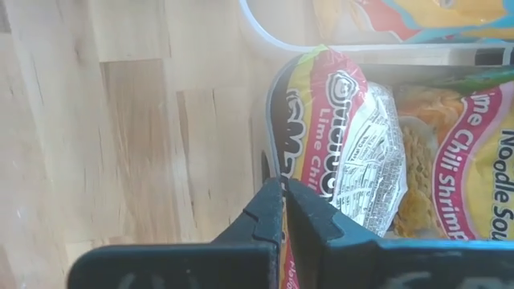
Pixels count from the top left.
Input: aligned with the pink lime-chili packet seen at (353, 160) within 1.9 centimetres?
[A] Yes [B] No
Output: [B] No
